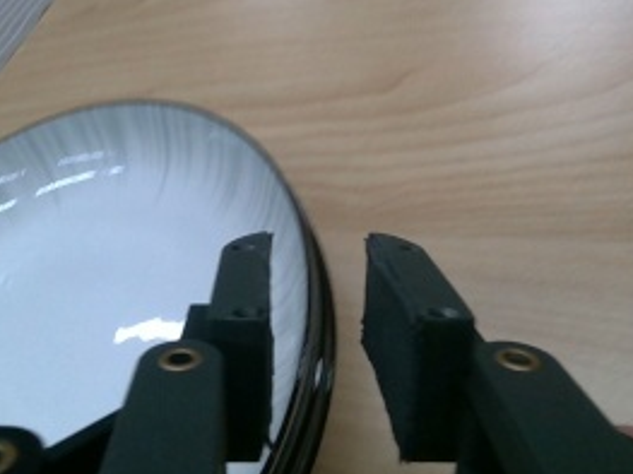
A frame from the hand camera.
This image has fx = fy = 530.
Depth of point (501, 25) from the viewer? Measure in centimetres.
Answer:
about 23.0 cm
Now find how far point (595, 111) is from point (528, 18). Measure in centimetres.
Answer:
about 6.1 cm
farther from camera: point (265, 92) than point (595, 111)? Yes or no?
Answer:
yes
closer to camera: point (131, 145) or point (528, 18)?
Answer:
point (131, 145)
i need the depth for point (405, 66)
Measure in centimetres.
Answer:
about 23.1 cm
Could you estimate how far point (205, 378) is from the camera? Measure in centimetres.
Answer:
about 6.5 cm
